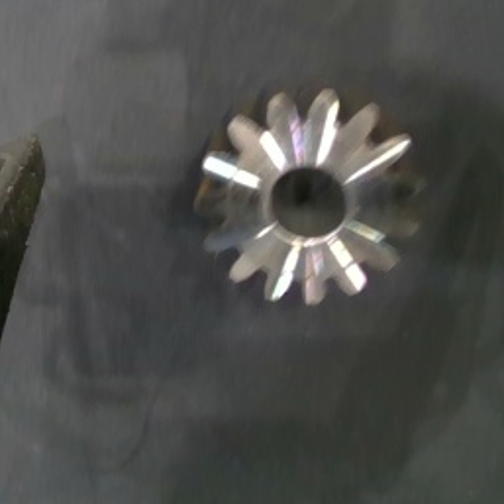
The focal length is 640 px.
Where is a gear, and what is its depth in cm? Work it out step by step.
Pixel: (306, 206)
Opposite edges: (291, 286), (312, 102)
Span in the image = sqrt((312 - 291)^2 + (286 - 102)^2) = 185 px
Real span ≈ 3.6 cm
Distance = focal length * real span / span in the image = 640 * 3.6 / 185 = 12.5 cm
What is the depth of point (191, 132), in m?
0.14
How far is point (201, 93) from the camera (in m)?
0.14
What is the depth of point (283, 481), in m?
0.17
